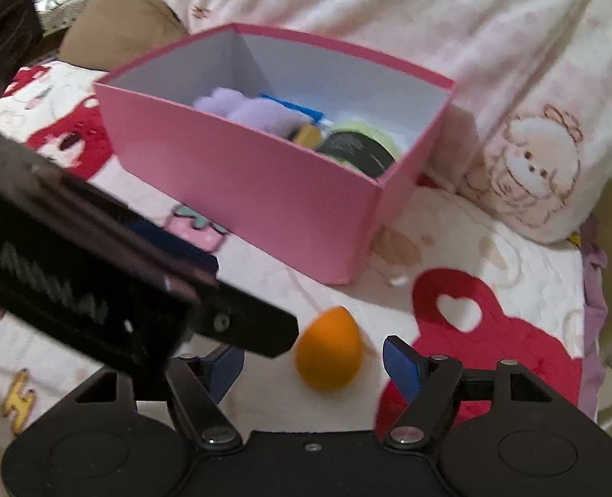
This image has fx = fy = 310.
Range to the point at (177, 129)? Reply in plain English.
In this image, the depth of the point at (177, 129) is roughly 199 mm.
Please tell me the depth of the point at (239, 140) as seen from the camera. Reply in plain English.
The point at (239, 140) appears at a camera distance of 175 mm.
The point at (366, 24) — depth? Reply in plain English.
By my estimate, the point at (366, 24) is 295 mm from the camera.
Has the point at (257, 1) got more than 700 mm of space between it and the camera?
No
Could you check which is nearer to the camera, the point at (352, 298) or the point at (303, 93)? Reply in plain English.
When the point at (352, 298) and the point at (303, 93) are compared by distance to the camera, the closer is the point at (352, 298).
I'd like the distance from the camera to the point at (373, 390). Reply in plain English.
Seen from the camera, the point at (373, 390) lies at a depth of 182 mm.
Judging from the image, how far is the point at (366, 24) from the point at (373, 390)? Reply in plain English.
The point at (366, 24) and the point at (373, 390) are 368 mm apart.
